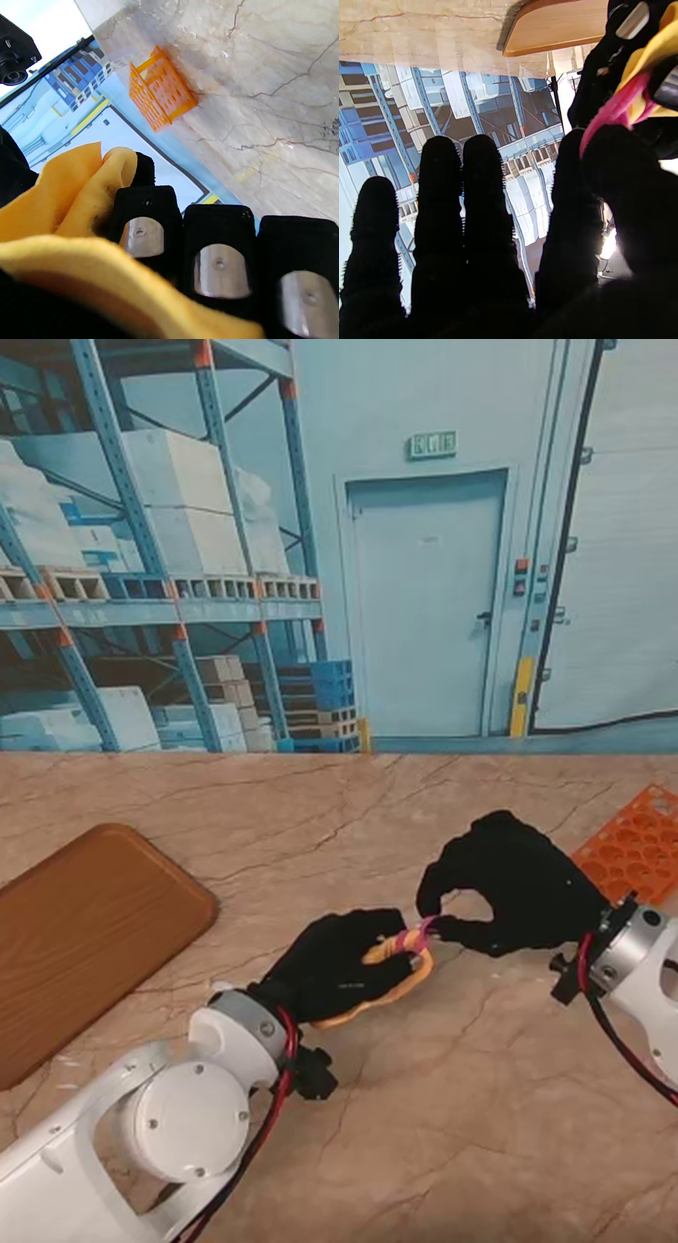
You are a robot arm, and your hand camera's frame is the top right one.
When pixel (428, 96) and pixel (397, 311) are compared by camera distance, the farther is pixel (428, 96).
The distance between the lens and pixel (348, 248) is 376 millimeters.
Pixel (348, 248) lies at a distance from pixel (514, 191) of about 476 millimeters.
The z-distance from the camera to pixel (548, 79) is 1064 millimeters.
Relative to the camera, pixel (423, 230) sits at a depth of 102 millimeters.
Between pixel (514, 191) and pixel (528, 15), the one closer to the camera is pixel (528, 15).
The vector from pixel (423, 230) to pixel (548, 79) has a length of 1058 millimeters.
